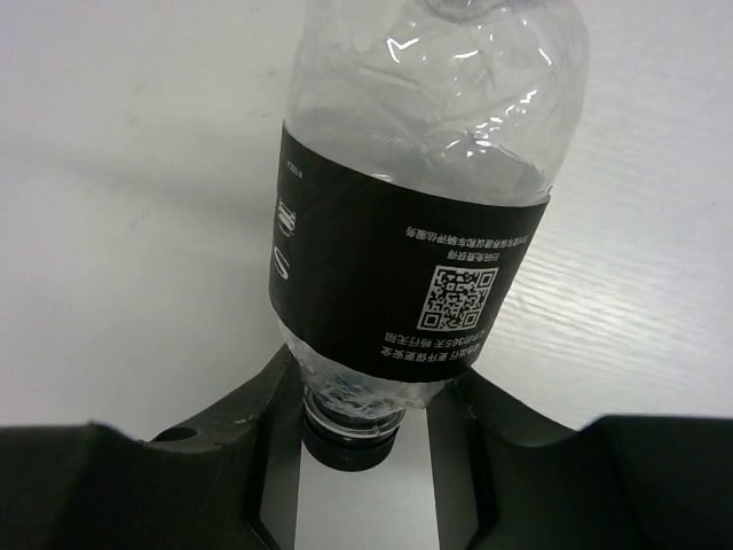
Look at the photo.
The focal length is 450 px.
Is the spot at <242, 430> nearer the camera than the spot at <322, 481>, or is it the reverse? spot at <242, 430>
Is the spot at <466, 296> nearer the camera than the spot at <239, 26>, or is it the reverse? spot at <466, 296>
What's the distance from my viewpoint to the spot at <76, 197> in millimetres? 203
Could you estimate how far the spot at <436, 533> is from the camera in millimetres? 191
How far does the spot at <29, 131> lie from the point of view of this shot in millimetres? 204
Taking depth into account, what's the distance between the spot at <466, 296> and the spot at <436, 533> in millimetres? 144
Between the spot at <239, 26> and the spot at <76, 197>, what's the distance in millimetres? 106
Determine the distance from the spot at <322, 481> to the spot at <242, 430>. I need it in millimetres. 135
